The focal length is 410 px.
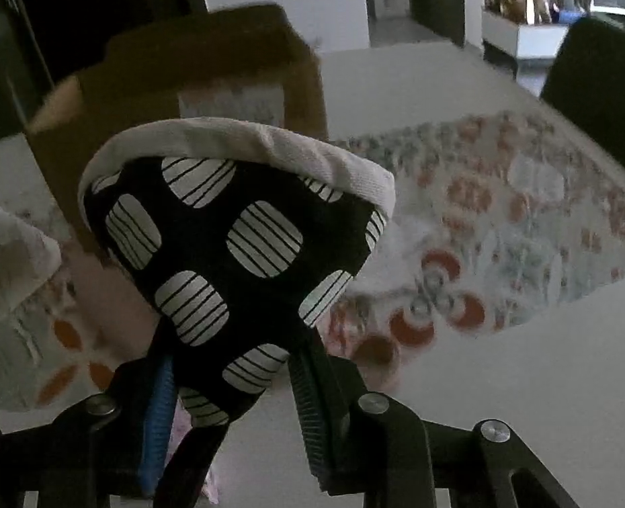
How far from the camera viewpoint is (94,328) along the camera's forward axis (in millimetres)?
309

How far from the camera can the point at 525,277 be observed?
314mm

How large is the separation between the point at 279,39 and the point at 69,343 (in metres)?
0.347

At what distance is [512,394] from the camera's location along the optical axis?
9.78 inches

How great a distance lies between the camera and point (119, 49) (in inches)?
25.29

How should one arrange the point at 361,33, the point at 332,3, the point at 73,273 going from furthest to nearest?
the point at 361,33, the point at 332,3, the point at 73,273

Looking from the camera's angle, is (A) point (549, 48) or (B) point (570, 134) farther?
(A) point (549, 48)

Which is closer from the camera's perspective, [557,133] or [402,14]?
[557,133]

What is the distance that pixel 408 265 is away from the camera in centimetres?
33.5

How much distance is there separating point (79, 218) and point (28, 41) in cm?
151.1

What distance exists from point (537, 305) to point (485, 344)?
0.198 ft

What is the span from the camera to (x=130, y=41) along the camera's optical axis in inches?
25.24

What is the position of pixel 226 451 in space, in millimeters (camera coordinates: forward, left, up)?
(238, 49, -126)

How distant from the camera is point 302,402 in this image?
9.6 cm

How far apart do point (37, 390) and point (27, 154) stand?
48.7cm

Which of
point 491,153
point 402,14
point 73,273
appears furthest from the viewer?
point 402,14

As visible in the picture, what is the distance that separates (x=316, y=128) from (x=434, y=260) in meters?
0.144

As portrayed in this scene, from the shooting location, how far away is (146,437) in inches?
2.83

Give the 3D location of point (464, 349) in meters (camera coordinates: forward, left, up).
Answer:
(0.278, -0.110, -0.068)

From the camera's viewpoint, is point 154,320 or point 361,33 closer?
point 154,320

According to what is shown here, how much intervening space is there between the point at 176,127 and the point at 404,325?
24.3 cm

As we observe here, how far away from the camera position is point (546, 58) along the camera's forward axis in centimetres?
204.4

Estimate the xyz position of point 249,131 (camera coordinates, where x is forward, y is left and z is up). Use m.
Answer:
(0.090, 0.014, 0.028)
